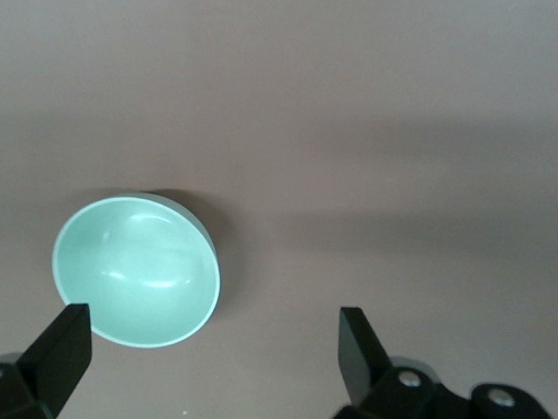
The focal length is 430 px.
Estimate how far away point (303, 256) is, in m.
0.380
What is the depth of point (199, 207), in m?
0.375
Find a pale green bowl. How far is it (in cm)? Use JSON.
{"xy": [135, 257], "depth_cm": 38.6}
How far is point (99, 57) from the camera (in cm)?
34.4
